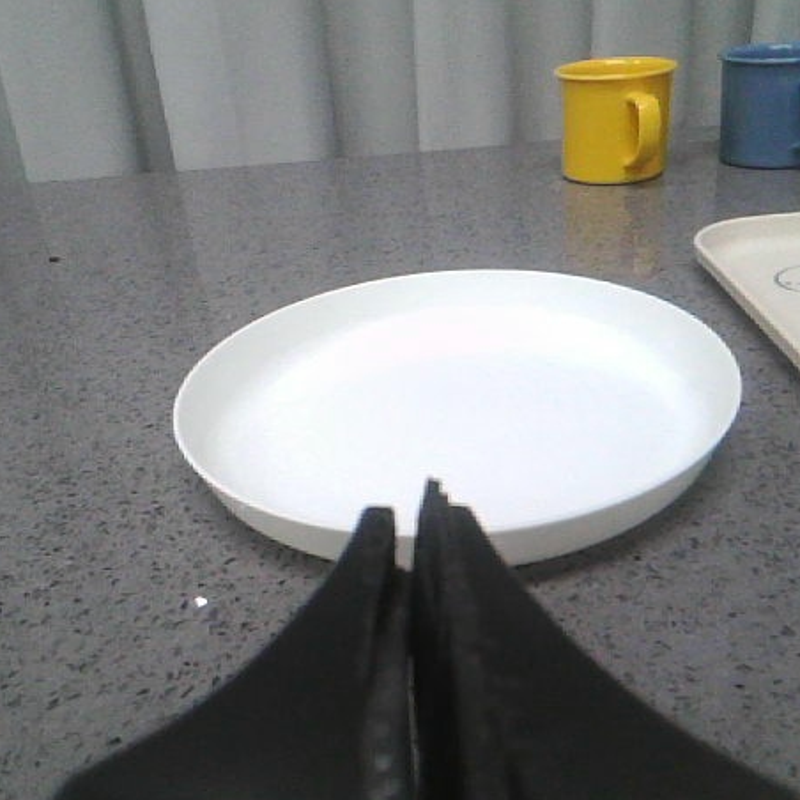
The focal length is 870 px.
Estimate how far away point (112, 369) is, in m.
0.367
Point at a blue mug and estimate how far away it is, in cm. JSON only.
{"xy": [779, 85], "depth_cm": 53.4}
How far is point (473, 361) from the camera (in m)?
0.341
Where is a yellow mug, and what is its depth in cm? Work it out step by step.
Position in the image: (615, 98)
Edges: (563, 120), (668, 120)
Size in pixels = 668 - 563 = 105 px
True size ≈ 6.6 cm
Depth = focal length × true size / size in pixels = 870 × 6.6 / 105 = 54.7 cm
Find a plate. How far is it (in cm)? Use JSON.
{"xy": [563, 400], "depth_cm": 30.6}
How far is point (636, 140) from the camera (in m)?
0.541
